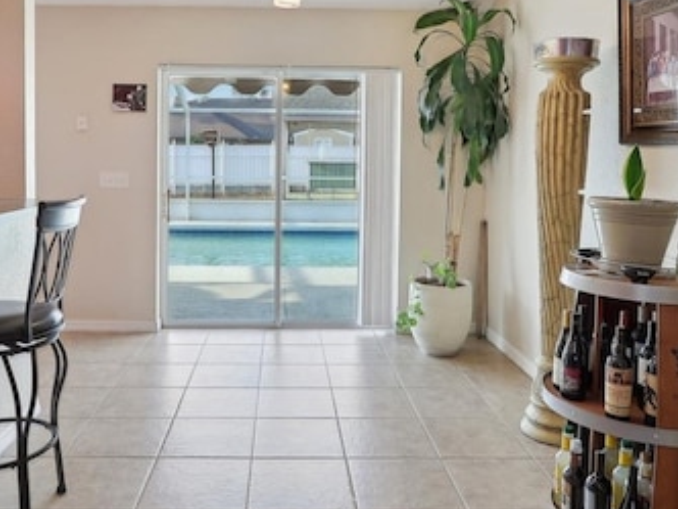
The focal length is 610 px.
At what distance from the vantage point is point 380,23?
4239 millimetres

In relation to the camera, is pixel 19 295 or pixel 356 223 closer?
pixel 19 295

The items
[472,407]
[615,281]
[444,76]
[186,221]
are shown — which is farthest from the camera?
[186,221]

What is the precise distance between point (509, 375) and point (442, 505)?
5.11 ft

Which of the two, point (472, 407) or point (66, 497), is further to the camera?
point (472, 407)

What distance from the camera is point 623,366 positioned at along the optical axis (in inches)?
78.1

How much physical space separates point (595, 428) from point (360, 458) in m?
1.00

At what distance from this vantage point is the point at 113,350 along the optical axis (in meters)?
3.99

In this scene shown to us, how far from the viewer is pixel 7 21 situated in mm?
2614

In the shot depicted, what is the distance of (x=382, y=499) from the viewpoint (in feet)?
7.74

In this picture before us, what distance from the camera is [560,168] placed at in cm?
264

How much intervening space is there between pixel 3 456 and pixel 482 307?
3133mm

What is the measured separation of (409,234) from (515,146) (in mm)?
1026

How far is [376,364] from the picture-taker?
12.7 ft

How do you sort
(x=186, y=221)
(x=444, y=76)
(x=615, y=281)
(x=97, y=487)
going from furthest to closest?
(x=186, y=221)
(x=444, y=76)
(x=97, y=487)
(x=615, y=281)

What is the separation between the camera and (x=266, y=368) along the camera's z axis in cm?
373

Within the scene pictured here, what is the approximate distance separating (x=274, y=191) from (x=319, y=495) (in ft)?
8.40

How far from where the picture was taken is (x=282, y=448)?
2.72m

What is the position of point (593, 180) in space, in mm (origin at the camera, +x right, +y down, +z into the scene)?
(1187, -357, 2884)

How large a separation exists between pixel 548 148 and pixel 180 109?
9.70 feet

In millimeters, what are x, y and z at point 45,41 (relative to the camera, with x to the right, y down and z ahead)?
(-2106, -1526, 4099)

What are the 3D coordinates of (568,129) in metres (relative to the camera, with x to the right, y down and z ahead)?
(0.98, -0.54, 2.60)
